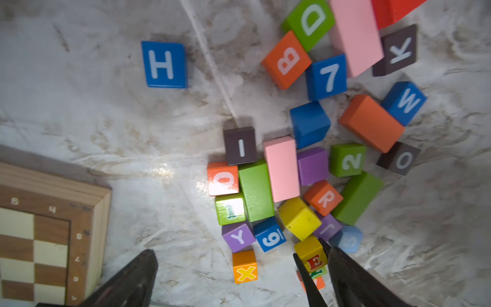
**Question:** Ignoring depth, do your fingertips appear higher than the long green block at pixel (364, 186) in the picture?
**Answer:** no

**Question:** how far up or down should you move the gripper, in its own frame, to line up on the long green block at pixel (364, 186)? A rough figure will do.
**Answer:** 1 inch down

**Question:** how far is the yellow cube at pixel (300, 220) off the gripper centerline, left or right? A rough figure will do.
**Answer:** 2 inches right

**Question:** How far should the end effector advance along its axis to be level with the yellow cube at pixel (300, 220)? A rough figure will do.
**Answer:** 3 inches

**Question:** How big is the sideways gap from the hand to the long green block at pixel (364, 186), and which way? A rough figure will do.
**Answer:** 5 inches right

